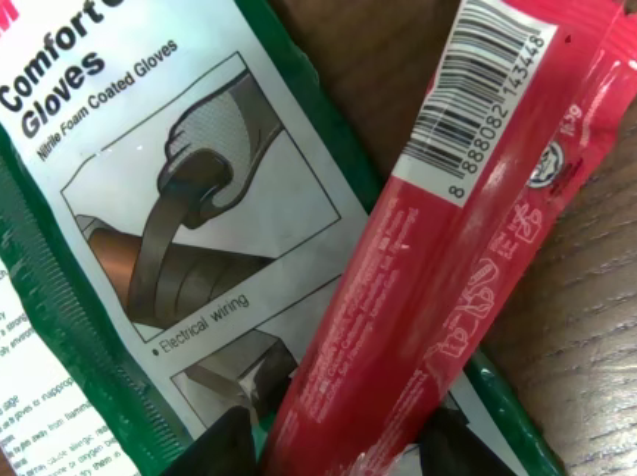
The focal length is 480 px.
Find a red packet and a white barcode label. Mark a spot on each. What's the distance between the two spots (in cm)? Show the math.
Red packet: at (415, 303), depth ≈ 7.4 cm
White barcode label: at (497, 44), depth ≈ 6.8 cm
Offset in the image plane ≈ 3.9 cm
Depth offset = 7.4 - 6.8 = 0.6 cm
Distance = sqrt(offset in the image plane^2 + depth offset^2) = sqrt(3.9^2 + 0.6^2) = 3.9 cm
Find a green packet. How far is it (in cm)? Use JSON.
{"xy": [118, 182], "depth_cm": 9.9}
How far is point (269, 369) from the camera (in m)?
0.096
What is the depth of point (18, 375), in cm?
11.8
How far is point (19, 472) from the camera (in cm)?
12.9
